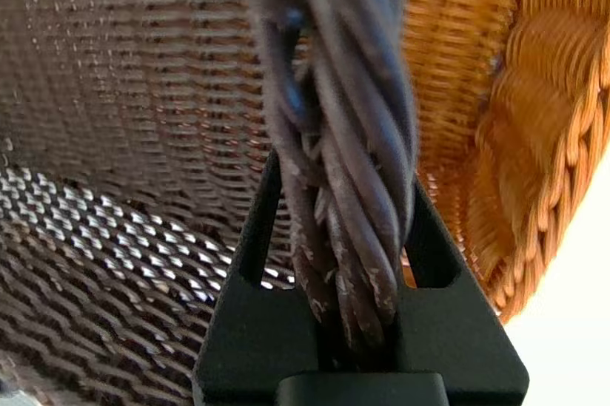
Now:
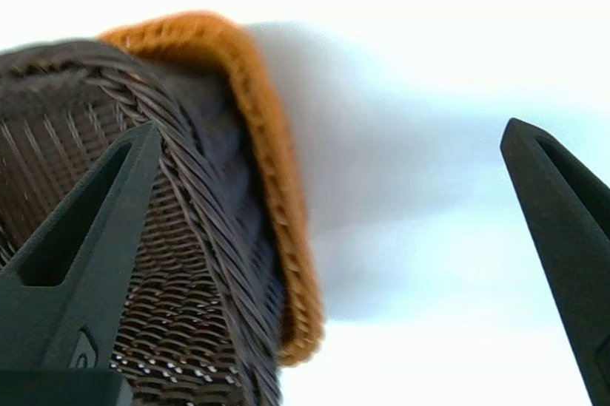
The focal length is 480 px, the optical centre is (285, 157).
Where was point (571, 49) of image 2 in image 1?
out of view
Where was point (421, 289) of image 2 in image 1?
[599, 252]
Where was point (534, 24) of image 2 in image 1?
out of view
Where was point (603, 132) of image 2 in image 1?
out of view
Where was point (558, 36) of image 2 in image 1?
out of view
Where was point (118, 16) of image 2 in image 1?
out of view
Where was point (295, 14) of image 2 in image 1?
out of view
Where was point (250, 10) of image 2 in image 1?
out of view
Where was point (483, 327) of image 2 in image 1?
out of view
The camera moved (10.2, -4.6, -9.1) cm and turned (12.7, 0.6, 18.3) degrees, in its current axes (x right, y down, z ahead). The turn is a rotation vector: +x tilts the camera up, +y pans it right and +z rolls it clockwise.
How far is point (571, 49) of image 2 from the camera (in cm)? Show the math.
In image 1: out of view, so can't triangulate
Depth ≈ 29.6 cm
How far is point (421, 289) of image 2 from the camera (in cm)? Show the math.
In image 1: (599, 252)
Lens distortion: small
Without the rotation = (599, 252) rotated by (-12.7, -0.6, -18.3) degrees = (638, 256)
Disparity in x = 638 - 421 = 217 px
Pixels from centre = 638 - 285 = 353 px
Depth = (focal length × move right - pixels from centre × move ahead) / disparity = (480 × 10.2 - 353 × (-9.1)) / 217 = (4896 - (-3212.3)) / 217 = 8108.3 / 217 = 37.4 cm
